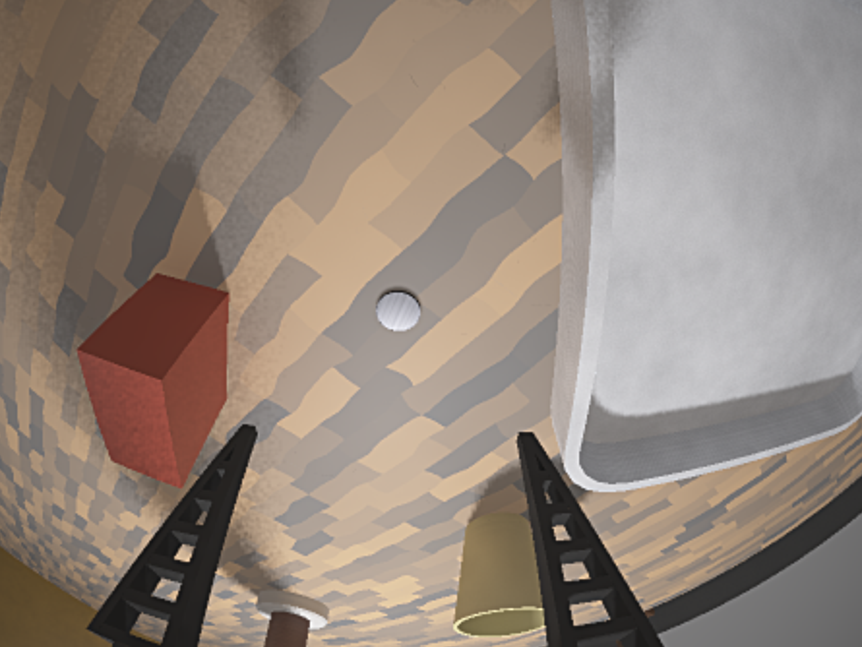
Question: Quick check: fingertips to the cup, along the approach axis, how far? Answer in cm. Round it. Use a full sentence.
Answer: The fingertips would draw even with the cup after a forward move of 2 cm.

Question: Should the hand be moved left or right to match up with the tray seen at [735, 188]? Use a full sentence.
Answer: To center on the tray, the arm must translate right.

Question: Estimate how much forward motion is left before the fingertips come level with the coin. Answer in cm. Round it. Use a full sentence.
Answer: For the fingertips to be even with the coin, the arm must advance 8 cm.

